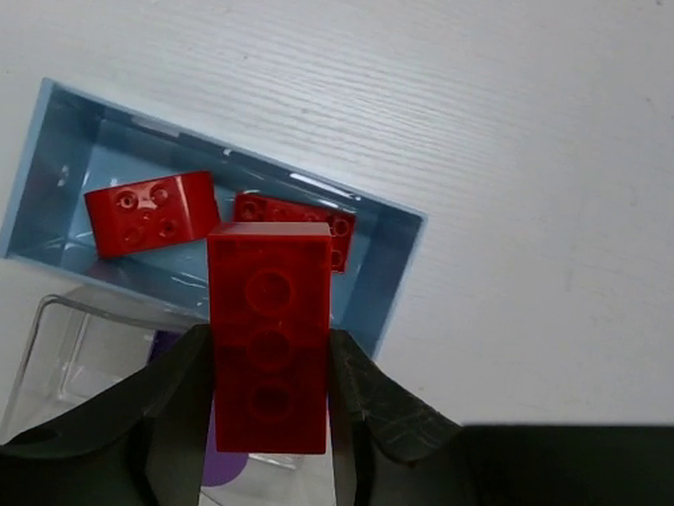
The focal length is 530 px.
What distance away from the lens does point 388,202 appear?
0.231 meters

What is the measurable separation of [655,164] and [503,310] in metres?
0.127

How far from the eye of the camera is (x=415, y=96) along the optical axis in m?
0.304

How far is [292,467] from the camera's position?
0.313m

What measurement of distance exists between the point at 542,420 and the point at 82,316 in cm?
28.8

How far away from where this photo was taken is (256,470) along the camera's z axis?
0.309m

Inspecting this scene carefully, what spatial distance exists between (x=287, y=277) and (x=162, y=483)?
0.061 m

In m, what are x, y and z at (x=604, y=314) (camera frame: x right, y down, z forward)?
(0.167, 0.039, 0.342)

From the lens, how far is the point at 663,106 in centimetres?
33.4

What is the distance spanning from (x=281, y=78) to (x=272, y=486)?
9.35 inches

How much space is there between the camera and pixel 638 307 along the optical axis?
1.135 feet

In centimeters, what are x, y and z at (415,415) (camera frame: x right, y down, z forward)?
(1.2, 2.6, 8.5)

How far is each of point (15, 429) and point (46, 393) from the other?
0.092 ft

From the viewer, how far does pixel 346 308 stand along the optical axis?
302mm

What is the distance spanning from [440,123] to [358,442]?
258mm

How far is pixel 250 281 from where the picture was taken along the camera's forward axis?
0.440 feet

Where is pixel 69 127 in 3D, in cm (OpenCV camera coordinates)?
(-12.0, -5.7, 22.9)

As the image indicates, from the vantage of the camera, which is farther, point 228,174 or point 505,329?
point 505,329

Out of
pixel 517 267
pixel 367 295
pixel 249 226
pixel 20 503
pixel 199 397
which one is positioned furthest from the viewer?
pixel 517 267

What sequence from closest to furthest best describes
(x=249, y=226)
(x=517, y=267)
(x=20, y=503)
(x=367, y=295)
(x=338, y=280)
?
(x=20, y=503), (x=249, y=226), (x=367, y=295), (x=338, y=280), (x=517, y=267)

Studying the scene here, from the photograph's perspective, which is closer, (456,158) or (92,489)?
(92,489)

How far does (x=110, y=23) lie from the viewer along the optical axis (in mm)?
269
